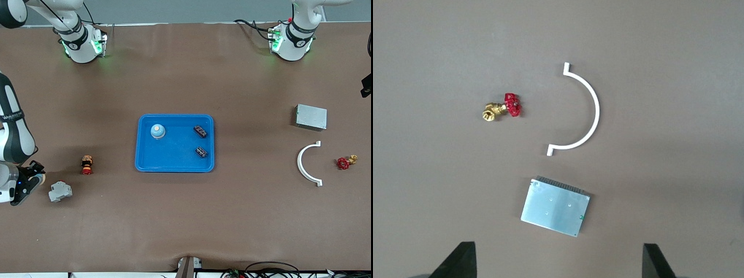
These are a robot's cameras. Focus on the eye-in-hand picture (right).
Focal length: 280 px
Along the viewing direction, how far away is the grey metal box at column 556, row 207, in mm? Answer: Maybe 606 mm.
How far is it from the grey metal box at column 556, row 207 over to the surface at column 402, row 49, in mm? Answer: It comes to 474 mm.
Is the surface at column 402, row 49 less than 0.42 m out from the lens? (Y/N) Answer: N
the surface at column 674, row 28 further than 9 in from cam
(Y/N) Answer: Y
